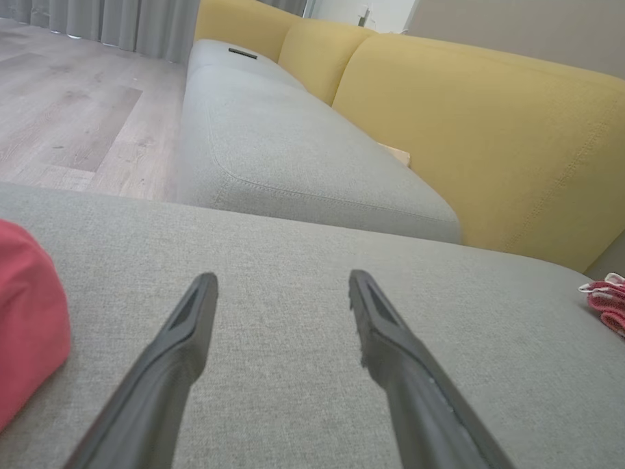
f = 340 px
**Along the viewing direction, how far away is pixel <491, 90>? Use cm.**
80.5

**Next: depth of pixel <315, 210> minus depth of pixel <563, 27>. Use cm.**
-43.4

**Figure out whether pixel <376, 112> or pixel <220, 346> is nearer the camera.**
pixel <220, 346>

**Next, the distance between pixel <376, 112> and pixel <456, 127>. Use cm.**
40.3

